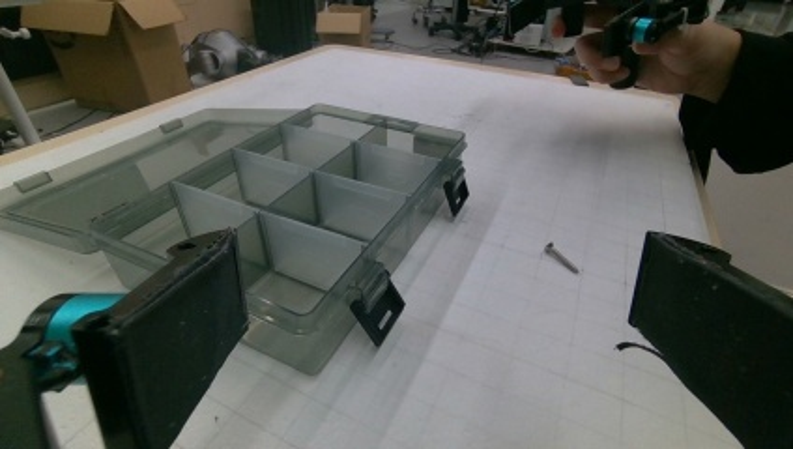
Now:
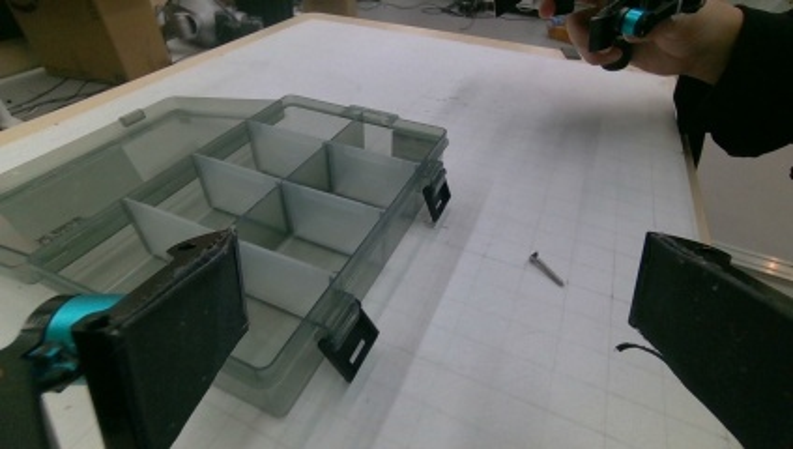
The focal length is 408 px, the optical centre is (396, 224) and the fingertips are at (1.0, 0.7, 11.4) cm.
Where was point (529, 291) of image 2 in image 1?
[546, 277]
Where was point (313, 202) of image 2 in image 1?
[342, 190]
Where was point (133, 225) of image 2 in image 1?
[178, 208]
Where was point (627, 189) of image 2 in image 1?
[637, 194]
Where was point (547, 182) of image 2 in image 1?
[559, 186]
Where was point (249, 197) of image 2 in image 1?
[282, 186]
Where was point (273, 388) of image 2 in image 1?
[313, 336]
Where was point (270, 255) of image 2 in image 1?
[306, 228]
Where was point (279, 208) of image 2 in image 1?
[310, 195]
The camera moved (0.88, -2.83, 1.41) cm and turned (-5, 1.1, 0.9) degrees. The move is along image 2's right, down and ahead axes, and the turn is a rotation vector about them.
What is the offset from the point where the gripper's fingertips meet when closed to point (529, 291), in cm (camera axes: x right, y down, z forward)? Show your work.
Same point in image 1: (546, 277)
Lens distortion: small
Without the rotation = (546, 277) rotated by (5, -1.1, -0.9) degrees = (537, 239)
Shift in y = 239 - 291 = -52 px
Pixels from centre = 239 - 224 = 15 px
Depth = (focal length * move down - pixels from centre * move ahead) / shift = (408 * (-2.83) - 15 * 1.41) / (-52) = (-1154.64 - 21.15) / (-52) = -1175.79 / (-52) = 22.6 cm
Right of the camera = (x - centre x) * depth / focal length = (529 - 396) * 22.6 / 408 = 7.4 cm
Down from the camera = (y - centre y) * depth / focal length = (291 - 224) * 22.6 / 408 = 3.7 cm
Offset = (right, down, depth) - fingertips = (7.4, 3.7, 22.6) - (1.0, 0.7, 11.4) = (6.4, 3.0, 11.2) cm
Between the fingers? no
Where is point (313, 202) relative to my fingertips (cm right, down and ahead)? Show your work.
Same point in image 1: (342, 190)
Lens distortion: small
Without the rotation = (342, 190) rotated by (5, -1.1, -0.9) degrees = (333, 155)
Shift in y = 155 - 202 = -47 px
Pixels from centre = 155 - 224 = -69 px
Depth = (focal length * move down - pixels from centre * move ahead) / shift = (408 * (-2.83) - (-69) * 1.41) / (-47) = (-1154.64 - (-97.29)) / (-47) = -1057.35 / (-47) = 22.5 cm
Right of the camera = (x - centre x) * depth / focal length = (313 - 396) * 22.5 / 408 = -4.6 cm
Down from the camera = (y - centre y) * depth / focal length = (202 - 224) * 22.5 / 408 = -1.2 cm
Offset = (right, down, depth) - fingertips = (-4.6, -1.2, 22.5) - (1.0, 0.7, 11.4) = (-5.6, -1.9, 11.1) cm
Between the fingers? no
